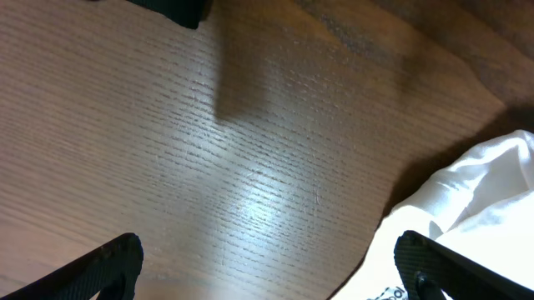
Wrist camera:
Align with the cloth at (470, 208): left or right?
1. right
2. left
1. right

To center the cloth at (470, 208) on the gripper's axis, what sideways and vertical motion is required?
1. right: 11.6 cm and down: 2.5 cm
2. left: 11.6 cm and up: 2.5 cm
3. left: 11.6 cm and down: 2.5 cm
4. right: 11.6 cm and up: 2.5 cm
1. right: 11.6 cm and down: 2.5 cm

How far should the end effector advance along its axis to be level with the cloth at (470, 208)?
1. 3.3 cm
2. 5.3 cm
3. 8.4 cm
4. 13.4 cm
2. 5.3 cm

